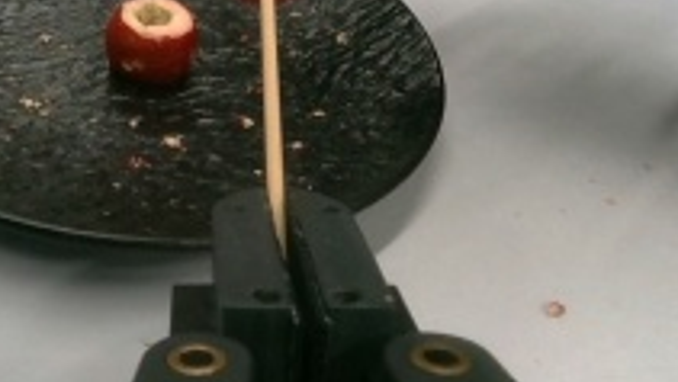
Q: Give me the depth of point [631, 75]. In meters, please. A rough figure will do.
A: 0.34 m
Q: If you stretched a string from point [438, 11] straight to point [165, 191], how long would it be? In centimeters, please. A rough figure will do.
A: 20 cm
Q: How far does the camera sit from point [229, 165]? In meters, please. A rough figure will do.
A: 0.21 m
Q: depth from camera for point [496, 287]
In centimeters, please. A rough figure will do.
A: 22 cm
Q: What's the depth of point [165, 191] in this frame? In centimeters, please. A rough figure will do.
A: 19 cm
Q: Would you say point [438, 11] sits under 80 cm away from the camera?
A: yes
